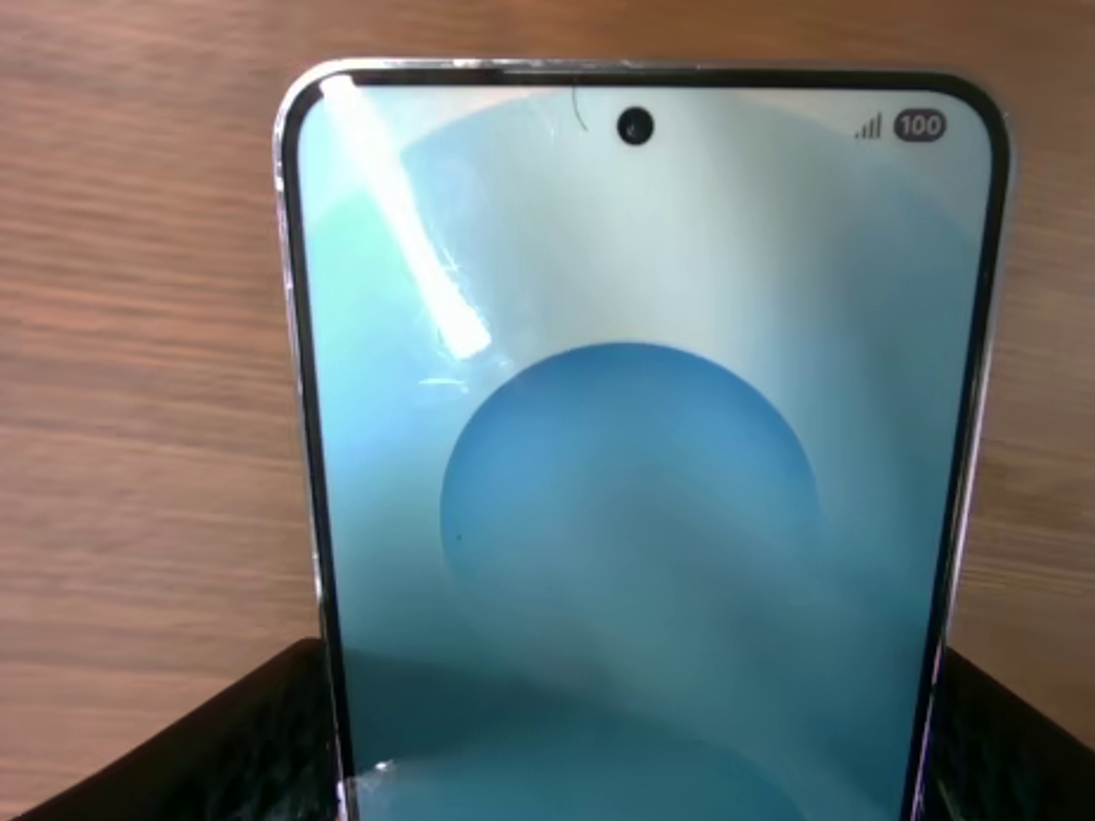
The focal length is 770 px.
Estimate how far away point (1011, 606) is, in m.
0.196
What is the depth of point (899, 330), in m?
0.074
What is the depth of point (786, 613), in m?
0.081
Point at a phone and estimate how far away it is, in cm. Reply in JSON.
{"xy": [639, 266], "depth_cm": 7.3}
